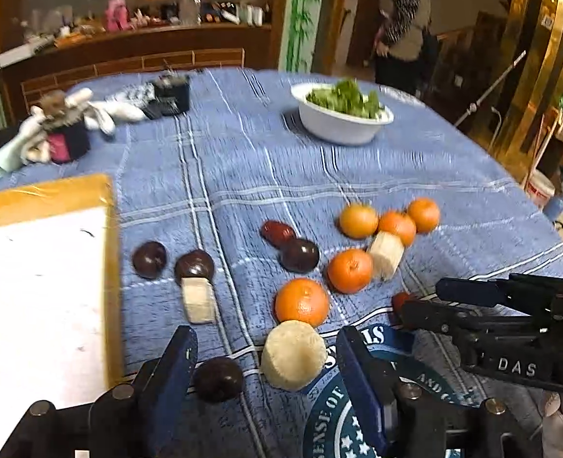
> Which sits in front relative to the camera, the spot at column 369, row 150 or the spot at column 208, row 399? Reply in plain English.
It looks like the spot at column 208, row 399 is nearer.
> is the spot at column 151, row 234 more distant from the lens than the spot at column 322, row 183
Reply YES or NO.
NO.
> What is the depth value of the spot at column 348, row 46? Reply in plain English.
I'd estimate 394.5 cm.
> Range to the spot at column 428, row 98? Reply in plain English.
284.5 cm, roughly.
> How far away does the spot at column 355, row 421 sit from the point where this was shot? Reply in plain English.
14.5 cm, roughly.
